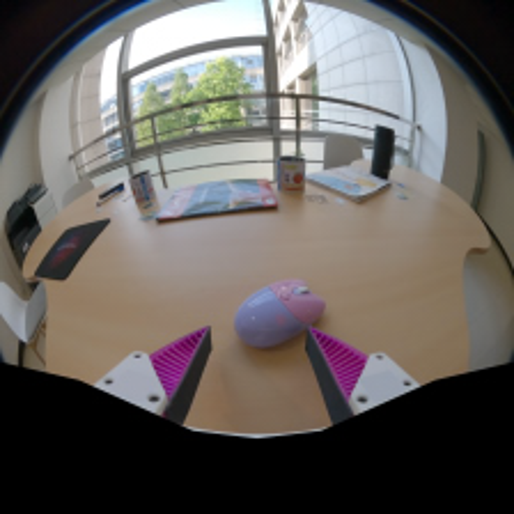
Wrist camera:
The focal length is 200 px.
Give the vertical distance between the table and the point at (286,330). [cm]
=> approx. 2.6 centimetres
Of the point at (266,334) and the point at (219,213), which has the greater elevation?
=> the point at (266,334)
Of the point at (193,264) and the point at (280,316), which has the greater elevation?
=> the point at (280,316)
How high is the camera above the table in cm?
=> approx. 20.1 centimetres
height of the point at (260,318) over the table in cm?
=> approx. 3.6 centimetres
